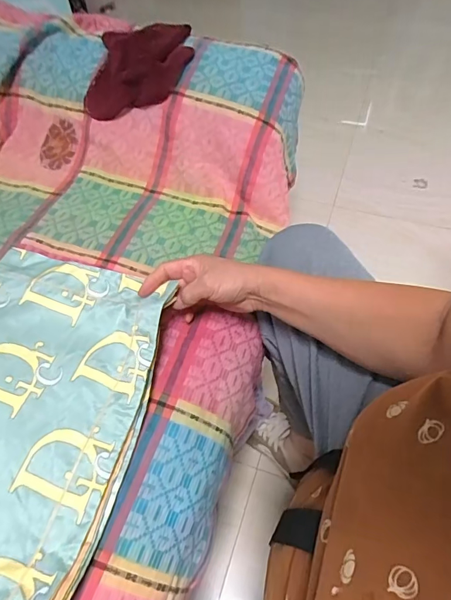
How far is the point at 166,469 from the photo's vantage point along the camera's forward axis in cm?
45.9

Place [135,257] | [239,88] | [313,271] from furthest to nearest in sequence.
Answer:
[239,88] > [135,257] > [313,271]

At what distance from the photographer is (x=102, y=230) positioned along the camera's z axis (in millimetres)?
640

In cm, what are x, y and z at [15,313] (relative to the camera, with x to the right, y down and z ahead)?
(-27.2, 1.8, 53.5)

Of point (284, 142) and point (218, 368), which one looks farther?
point (284, 142)

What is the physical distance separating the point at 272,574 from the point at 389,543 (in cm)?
18.9

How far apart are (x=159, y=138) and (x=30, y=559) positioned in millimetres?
607

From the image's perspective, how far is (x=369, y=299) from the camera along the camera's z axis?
433 millimetres

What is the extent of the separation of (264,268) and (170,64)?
424 mm

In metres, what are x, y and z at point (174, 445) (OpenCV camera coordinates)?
(-0.058, 0.166, 0.472)

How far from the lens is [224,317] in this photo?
0.557 metres

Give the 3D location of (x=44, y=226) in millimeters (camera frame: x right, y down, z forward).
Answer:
(-279, -114, 638)

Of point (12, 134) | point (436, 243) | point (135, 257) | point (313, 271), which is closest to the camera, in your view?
point (313, 271)

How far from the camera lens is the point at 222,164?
0.683 metres

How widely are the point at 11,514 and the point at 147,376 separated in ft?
0.611

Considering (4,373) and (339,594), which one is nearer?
(339,594)

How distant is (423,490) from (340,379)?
0.256 metres

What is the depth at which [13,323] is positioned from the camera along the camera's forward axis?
0.527m

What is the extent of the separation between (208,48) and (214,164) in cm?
21.4

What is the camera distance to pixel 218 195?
685 mm

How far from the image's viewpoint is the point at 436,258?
45.92 inches

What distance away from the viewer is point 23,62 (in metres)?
0.732

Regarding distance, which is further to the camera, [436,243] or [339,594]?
[436,243]
